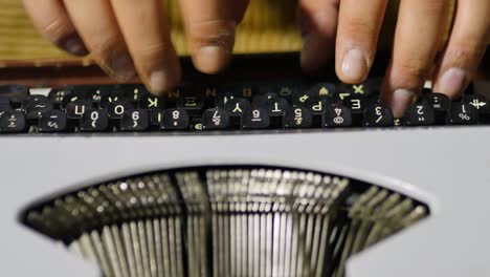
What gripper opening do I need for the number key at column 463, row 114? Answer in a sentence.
The breadth of the number key at column 463, row 114 is about 0.5 in.
